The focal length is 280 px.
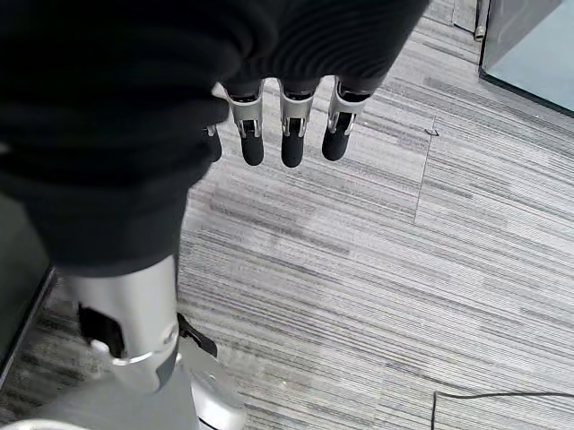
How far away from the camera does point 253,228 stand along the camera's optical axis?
59.1cm

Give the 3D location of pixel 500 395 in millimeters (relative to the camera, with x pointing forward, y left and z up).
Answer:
(566, -455, -336)

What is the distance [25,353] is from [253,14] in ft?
2.181

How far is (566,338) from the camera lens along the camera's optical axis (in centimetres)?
60.3

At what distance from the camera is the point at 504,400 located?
1.850 feet

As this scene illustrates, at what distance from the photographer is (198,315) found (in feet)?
1.789

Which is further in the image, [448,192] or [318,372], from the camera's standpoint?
[448,192]

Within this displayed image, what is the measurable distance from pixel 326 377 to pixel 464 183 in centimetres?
53.0

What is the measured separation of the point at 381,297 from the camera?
58.4 centimetres

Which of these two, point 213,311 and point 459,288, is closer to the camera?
point 213,311

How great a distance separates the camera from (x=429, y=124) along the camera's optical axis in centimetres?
68.2

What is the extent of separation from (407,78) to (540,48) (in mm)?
268

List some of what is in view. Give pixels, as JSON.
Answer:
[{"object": "floor", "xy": [403, 268]}]

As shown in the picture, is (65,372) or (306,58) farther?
(65,372)

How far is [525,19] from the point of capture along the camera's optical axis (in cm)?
60.3

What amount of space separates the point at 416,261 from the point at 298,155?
0.494 m

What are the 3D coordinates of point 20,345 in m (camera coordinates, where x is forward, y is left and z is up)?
(0.487, 0.439, -0.202)

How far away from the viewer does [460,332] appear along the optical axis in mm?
584
